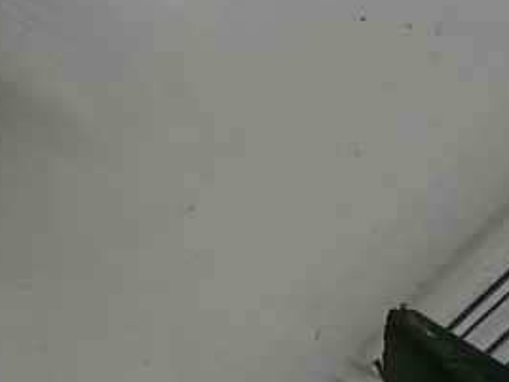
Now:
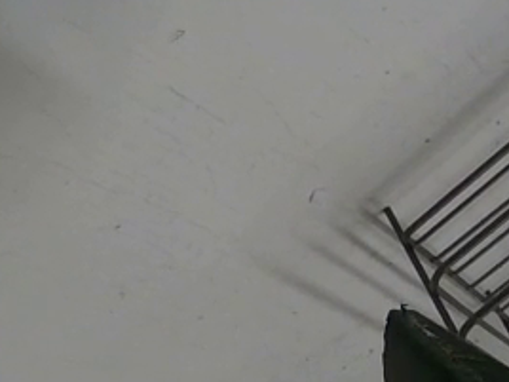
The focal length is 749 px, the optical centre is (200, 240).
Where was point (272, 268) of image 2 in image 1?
out of view
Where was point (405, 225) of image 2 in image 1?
hidden
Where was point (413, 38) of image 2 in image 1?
[392, 203]
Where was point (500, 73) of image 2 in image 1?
[479, 227]
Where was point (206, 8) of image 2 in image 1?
[211, 189]
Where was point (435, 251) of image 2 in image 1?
out of view
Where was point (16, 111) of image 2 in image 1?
[61, 270]
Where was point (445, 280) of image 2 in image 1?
out of view
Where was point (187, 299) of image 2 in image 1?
out of view
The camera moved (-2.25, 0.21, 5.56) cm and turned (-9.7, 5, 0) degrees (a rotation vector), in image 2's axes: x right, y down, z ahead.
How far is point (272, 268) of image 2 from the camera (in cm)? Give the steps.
Match in image 1: out of view, so can't triangulate
Depth by eye ≈ 35.5 cm
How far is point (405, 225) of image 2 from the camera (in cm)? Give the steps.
Match in image 1: hidden, so can't triangulate
Depth by eye ≈ 37.9 cm
